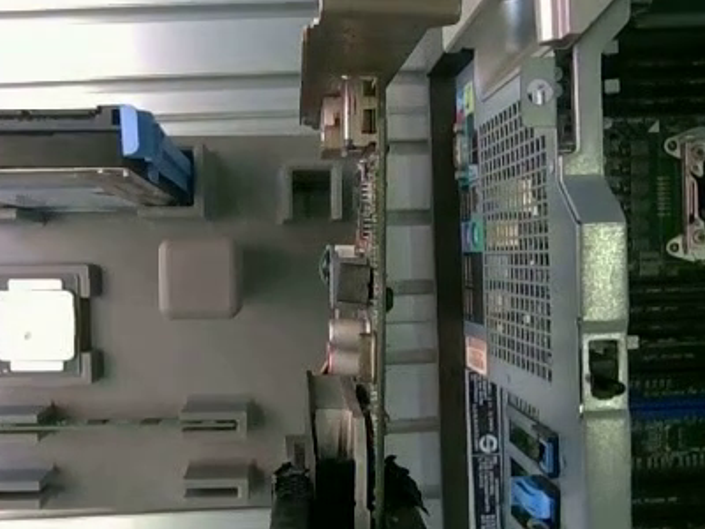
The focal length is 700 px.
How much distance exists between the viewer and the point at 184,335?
1.266ft

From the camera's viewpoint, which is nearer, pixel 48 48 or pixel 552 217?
pixel 552 217

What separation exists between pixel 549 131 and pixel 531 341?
0.276ft

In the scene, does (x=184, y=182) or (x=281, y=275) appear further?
(x=281, y=275)

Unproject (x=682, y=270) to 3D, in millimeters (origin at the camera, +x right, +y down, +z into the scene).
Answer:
(183, 4, 395)

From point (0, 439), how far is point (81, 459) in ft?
0.151

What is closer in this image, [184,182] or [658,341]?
[184,182]

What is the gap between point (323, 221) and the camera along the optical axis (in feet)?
1.288

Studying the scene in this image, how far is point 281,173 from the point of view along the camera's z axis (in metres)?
0.354

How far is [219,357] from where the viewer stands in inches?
15.28

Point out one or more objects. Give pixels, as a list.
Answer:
- metal bracket [365,25]

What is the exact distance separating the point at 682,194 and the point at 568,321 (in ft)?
0.629

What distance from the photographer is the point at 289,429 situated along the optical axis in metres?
0.392

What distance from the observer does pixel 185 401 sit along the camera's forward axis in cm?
38.6

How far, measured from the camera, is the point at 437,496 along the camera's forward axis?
39.7 centimetres

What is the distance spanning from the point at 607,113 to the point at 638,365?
0.141 meters

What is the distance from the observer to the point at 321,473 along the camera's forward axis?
5.40 inches

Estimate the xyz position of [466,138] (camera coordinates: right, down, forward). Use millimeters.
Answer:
(59, -66, 369)
